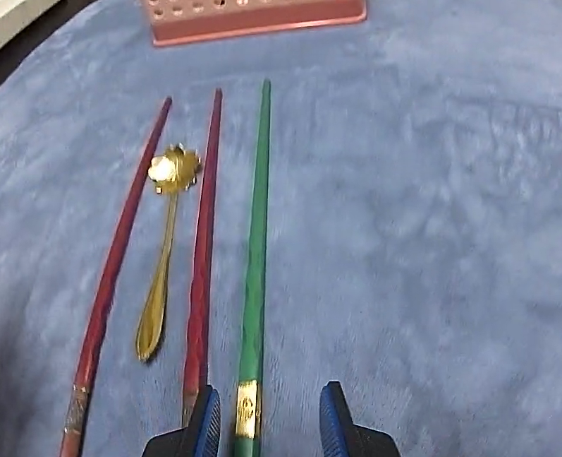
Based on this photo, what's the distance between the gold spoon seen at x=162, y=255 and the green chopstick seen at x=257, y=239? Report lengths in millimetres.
45 millimetres
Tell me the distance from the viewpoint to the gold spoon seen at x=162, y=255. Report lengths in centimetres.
19 centimetres
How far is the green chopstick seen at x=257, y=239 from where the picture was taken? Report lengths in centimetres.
19 centimetres
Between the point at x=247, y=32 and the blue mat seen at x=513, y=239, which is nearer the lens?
the blue mat seen at x=513, y=239
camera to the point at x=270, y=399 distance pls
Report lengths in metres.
0.14 metres
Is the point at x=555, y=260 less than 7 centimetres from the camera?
nope
